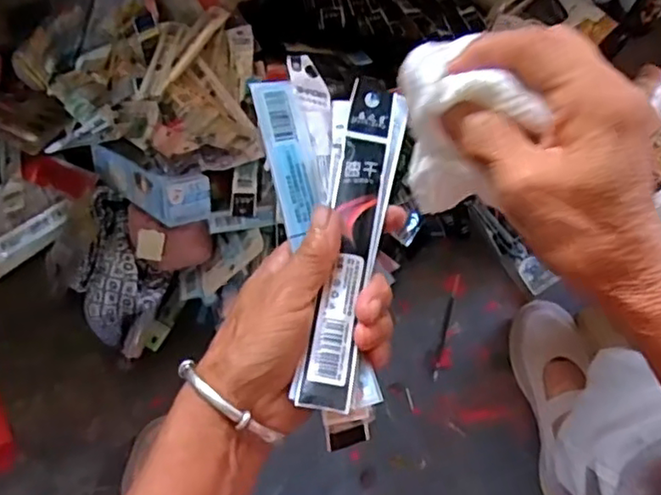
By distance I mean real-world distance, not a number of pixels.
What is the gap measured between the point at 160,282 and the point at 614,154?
556 millimetres

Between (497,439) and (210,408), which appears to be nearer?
(210,408)

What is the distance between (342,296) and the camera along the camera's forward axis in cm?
31.1

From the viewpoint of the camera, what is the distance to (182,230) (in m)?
0.663

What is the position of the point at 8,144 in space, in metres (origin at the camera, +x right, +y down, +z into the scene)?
(-0.414, -0.133, 0.829)

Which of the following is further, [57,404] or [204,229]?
[57,404]

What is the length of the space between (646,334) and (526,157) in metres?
0.085

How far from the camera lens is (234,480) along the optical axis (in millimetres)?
290

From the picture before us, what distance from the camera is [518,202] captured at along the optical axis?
0.802ft

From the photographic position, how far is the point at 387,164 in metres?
0.338

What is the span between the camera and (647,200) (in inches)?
9.30

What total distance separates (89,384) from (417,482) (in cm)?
41.4

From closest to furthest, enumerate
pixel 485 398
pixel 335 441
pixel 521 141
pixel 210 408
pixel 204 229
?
pixel 521 141, pixel 210 408, pixel 335 441, pixel 204 229, pixel 485 398

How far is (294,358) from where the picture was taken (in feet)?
0.973

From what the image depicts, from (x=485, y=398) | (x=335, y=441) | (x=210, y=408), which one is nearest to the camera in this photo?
(x=210, y=408)

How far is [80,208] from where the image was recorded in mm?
729

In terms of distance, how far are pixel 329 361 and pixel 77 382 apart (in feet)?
1.918

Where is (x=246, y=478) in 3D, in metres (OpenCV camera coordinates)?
(-0.039, 0.107, 0.294)

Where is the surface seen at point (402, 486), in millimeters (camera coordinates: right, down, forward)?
(83, 274, 721)

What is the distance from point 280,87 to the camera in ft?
1.124

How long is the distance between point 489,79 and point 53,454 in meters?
0.730

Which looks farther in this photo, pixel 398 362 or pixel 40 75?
pixel 40 75

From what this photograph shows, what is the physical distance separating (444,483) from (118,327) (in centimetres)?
41.4
